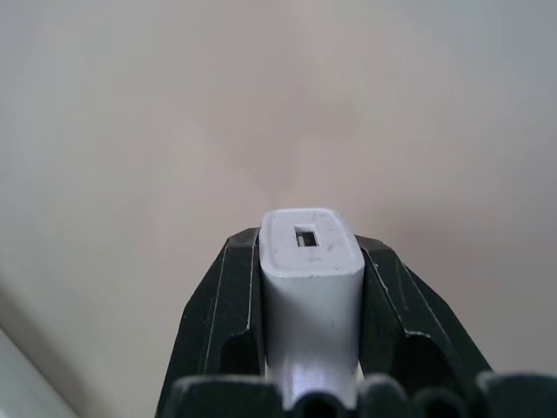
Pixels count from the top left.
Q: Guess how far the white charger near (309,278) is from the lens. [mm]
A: about 69 millimetres
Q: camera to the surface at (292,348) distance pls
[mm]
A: about 74 millimetres
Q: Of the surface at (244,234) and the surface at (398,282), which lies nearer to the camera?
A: the surface at (398,282)
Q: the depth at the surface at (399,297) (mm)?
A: about 65 millimetres
